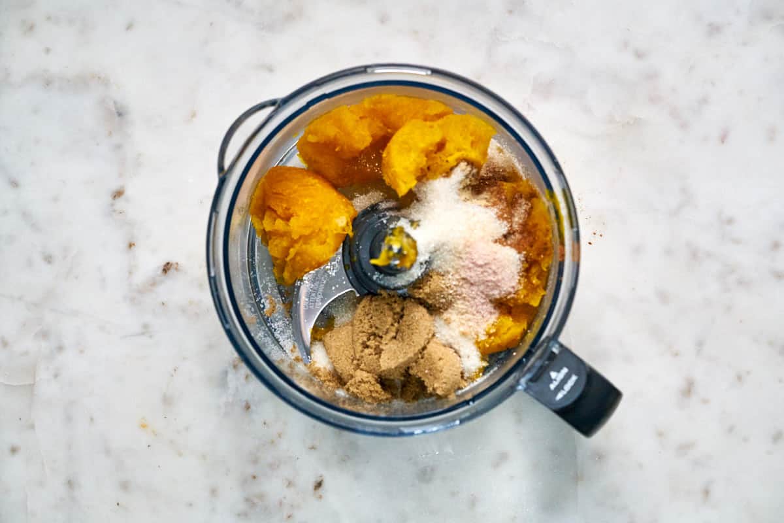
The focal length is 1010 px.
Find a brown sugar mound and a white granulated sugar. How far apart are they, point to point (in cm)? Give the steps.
Brown sugar mound: pixel (389, 353), depth ≈ 54.7 cm
White granulated sugar: pixel (464, 251), depth ≈ 54.4 cm
Offset in the image plane ≈ 6.8 cm
Depth offset = 54.7 - 54.4 = 0.3 cm
Distance = √(offset in the image plane² + depth offset²) = √(6.8² + 0.3²) = 6.8 cm
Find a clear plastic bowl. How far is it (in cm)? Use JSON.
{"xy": [257, 280], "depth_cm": 60.0}
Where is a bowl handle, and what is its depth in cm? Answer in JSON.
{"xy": [572, 389], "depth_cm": 52.6}
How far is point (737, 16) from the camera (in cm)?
62.5
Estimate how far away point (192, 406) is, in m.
0.618
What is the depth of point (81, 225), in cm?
62.8
